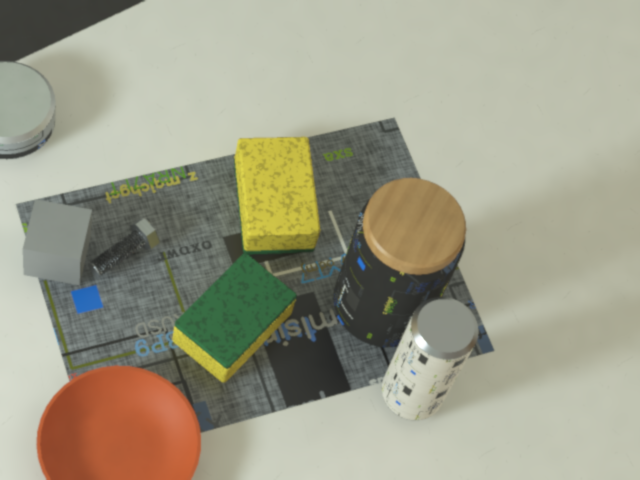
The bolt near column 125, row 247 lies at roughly 1.3 m from the camera.
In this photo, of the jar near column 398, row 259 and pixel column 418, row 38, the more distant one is pixel column 418, row 38.
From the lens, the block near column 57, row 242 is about 1.3 m away.
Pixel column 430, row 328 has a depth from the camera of 1.2 m.
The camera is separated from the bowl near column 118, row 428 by 1.3 m.
